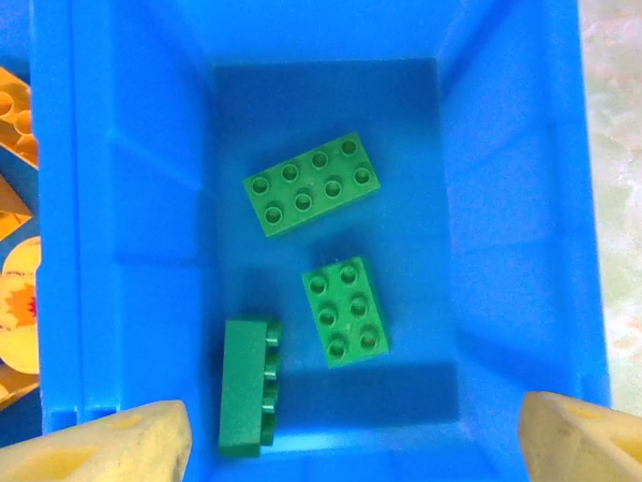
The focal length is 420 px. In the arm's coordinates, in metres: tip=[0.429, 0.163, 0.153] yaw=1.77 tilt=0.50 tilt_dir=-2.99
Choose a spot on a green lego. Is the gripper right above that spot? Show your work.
Green lego: pixel (251, 340)
Spot straight below the gripper: (347, 345)
Gap right in the image ~ -0.045 m
Gap up in the image ~ 0.004 m
Image right, in the arm's axes = (cos(yaw), sin(yaw)) = (cos(1.77), sin(1.77)) = (-0.198, 0.980)
Image up, in the arm's axes = (-sin(yaw), cos(yaw)) = (-0.980, -0.198)
Move = gap right * image right + gap up * image up = -0.045 * (-0.198, 0.980) + 0.004 * (-0.980, -0.198) = (0.005, -0.045) m
Goal = tip + move = (0.429, 0.163) + (0.005, -0.045) = (0.434, 0.118) m
Distance to move = sqrt(0.005**2 + (-0.045)**2) = 0.045 m
Lined up (within 0.02 m)? 0.045 >= 0.02, so no
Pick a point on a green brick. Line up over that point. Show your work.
Green brick: pixel (305, 187)
Spot straight below the gripper: (347, 345)
Gap right in the image ~ -0.019 m
Gap up in the image ~ 0.078 m
Image right, in the arm's axes = (cos(yaw), sin(yaw)) = (cos(1.77), sin(1.77)) = (-0.198, 0.980)
Image up, in the arm's axes = (-sin(yaw), cos(yaw)) = (-0.980, -0.198)
Move = gap right * image right + gap up * image up = -0.019 * (-0.198, 0.980) + 0.078 * (-0.980, -0.198) = (-0.073, -0.034) m
Goal = tip + move = (0.429, 0.163) + (-0.073, -0.034) = (0.356, 0.129) m
Distance to move = sqrt((-0.073)**2 + (-0.034)**2) = 0.081 m
Lined up already (within 0.02 m)? 0.081 >= 0.02, so no
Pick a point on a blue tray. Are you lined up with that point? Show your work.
Blue tray: pixel (169, 97)
Spot straight below the gripper: (347, 345)
Gap right in the image ~ -0.069 m
Gap up in the image ~ 0.106 m
Image right, in the arm's axes = (cos(yaw), sin(yaw)) = (cos(1.77), sin(1.77)) = (-0.198, 0.980)
Image up, in the arm's axes = (-sin(yaw), cos(yaw)) = (-0.980, -0.198)
Move = gap right * image right + gap up * image up = -0.069 * (-0.198, 0.980) + 0.106 * (-0.980, -0.198) = (-0.090, -0.089) m
Goal = tip + move = (0.429, 0.163) + (-0.090, -0.089) = (0.339, 0.074) m
Distance to move = sqrt((-0.090)**2 + (-0.089)**2) = 0.127 m
Lined up (within 0.02 m)? 0.127 >= 0.02, so no
